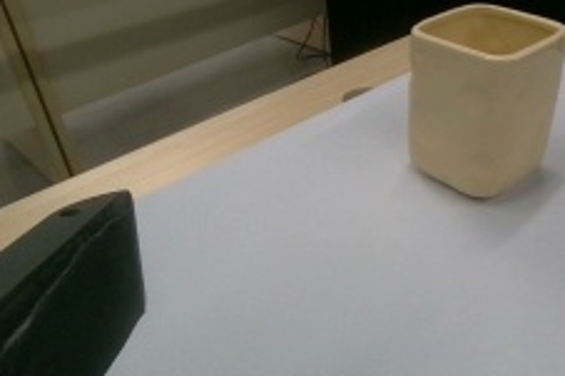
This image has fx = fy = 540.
the cream square cup located at (456,133) width:
3.8 inches.
the cream square cup located at (456,133) len:
5.3 inches.
the cream square cup located at (456,133) camera distance:
14.0 inches.
